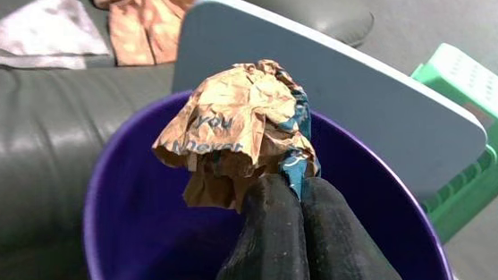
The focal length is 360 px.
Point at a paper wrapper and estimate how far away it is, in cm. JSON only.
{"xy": [240, 129], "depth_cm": 11.0}
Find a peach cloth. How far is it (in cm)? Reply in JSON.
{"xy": [147, 1], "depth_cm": 66.5}
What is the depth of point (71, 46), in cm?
54.6
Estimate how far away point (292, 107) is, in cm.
13.0
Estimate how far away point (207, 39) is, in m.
0.369
